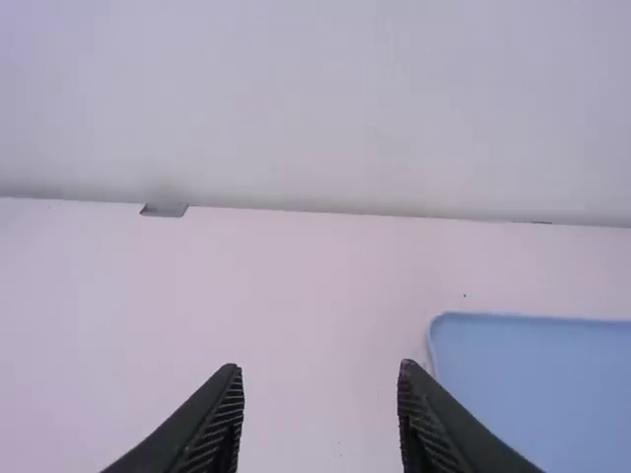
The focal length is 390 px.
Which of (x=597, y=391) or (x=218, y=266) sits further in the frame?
(x=218, y=266)

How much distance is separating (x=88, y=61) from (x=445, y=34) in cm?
44.8

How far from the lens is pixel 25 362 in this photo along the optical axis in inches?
13.92

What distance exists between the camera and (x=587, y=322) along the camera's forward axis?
16.04 inches

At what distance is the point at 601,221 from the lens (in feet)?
2.002

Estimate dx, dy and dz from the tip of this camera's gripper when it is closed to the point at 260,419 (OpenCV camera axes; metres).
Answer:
(-0.047, 0.113, 0.223)

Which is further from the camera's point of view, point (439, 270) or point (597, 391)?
point (439, 270)

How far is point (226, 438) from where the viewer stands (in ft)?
0.260

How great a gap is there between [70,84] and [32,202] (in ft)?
0.634

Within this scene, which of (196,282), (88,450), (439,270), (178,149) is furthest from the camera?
(178,149)

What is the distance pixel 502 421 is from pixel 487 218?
367mm

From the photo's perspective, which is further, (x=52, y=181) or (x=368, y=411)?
(x=52, y=181)

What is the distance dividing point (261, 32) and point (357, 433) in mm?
448

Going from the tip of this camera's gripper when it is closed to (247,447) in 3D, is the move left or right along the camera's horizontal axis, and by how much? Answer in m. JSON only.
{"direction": "left", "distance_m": 0.054}

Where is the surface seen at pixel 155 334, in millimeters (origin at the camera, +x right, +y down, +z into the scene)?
(-161, 93, 384)

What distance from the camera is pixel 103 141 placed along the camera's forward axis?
551 millimetres

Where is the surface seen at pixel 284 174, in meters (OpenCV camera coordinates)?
(-0.048, -0.099, 0.577)

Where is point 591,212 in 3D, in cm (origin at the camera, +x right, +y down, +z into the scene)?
(43.1, -4.5, 60.2)

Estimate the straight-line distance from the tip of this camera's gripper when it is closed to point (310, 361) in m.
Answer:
0.281

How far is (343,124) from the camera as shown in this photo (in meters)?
0.530

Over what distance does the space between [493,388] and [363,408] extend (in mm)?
119

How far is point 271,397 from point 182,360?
3.70 inches

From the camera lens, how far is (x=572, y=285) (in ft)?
1.515

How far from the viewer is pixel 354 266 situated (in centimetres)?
47.8

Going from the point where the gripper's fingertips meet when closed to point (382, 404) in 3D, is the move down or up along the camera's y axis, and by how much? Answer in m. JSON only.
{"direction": "down", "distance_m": 0.106}

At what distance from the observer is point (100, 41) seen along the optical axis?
0.475 metres

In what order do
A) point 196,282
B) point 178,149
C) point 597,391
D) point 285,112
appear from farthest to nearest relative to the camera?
point 178,149
point 285,112
point 196,282
point 597,391
